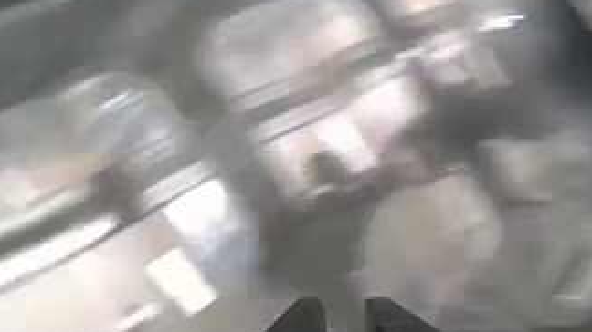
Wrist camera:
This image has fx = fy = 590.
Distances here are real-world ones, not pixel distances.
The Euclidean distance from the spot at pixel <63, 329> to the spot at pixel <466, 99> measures 352 millimeters.
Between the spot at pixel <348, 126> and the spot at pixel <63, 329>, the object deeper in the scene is the spot at pixel <348, 126>.
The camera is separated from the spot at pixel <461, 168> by 445 millimeters.
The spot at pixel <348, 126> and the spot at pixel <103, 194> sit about 171 millimeters from each other.
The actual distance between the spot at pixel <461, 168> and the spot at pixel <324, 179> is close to 133 millimeters.
